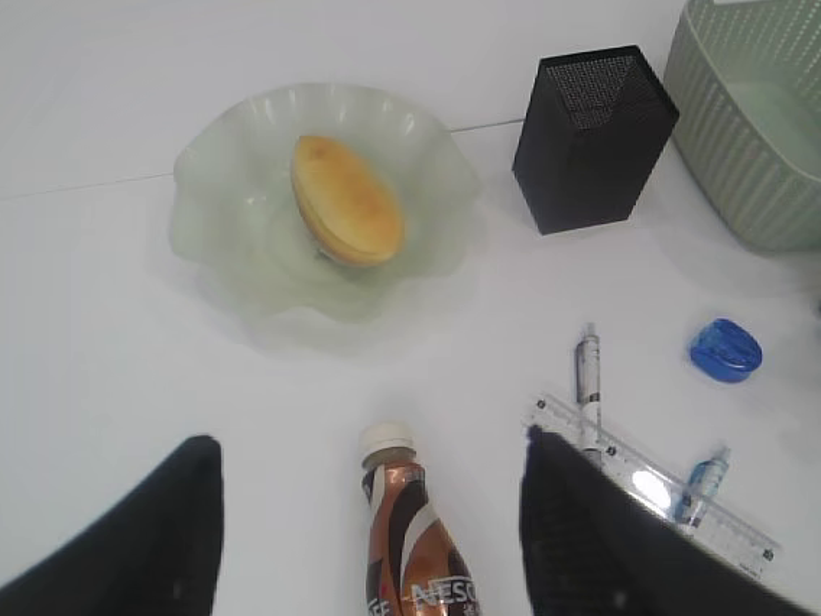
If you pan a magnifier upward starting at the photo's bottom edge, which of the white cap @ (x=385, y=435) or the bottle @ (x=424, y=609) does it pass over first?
the bottle
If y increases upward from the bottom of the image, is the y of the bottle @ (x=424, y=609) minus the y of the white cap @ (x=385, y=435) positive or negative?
negative
